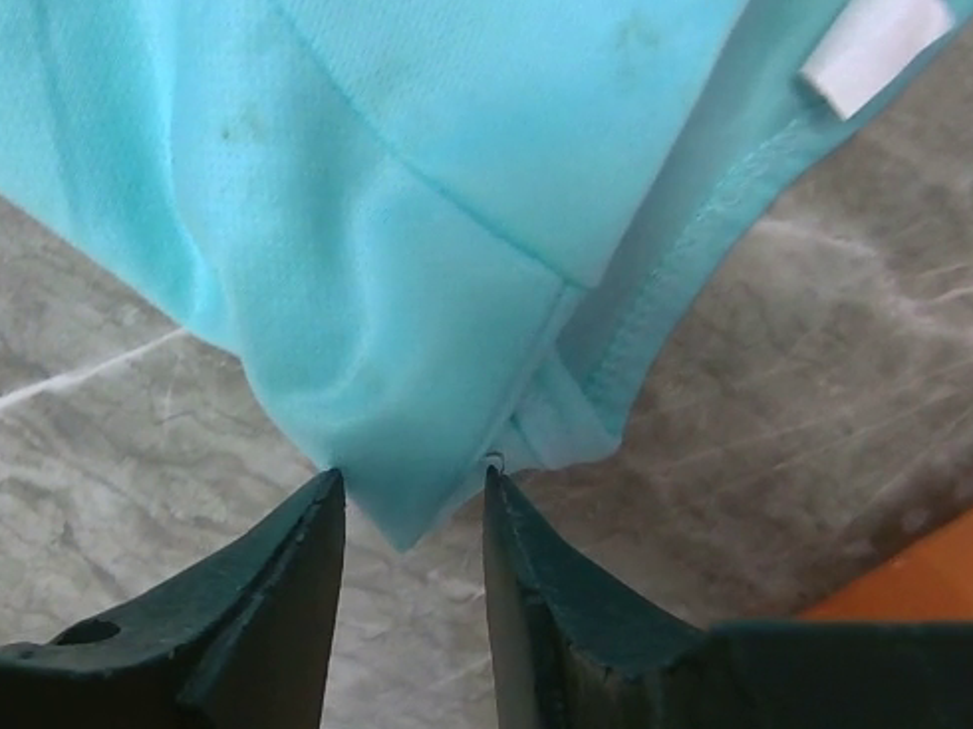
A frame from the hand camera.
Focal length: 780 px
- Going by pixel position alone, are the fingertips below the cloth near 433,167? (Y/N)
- Y.
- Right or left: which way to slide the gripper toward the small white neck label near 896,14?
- Right, I think.
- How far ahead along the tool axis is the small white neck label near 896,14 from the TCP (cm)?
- Something like 6.0 cm.
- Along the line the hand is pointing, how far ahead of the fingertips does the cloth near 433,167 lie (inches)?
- I'd say 1.1 in.
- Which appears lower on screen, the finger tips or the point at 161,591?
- In the frame, the point at 161,591 appears lower than the finger tips.
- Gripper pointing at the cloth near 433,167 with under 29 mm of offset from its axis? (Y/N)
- N
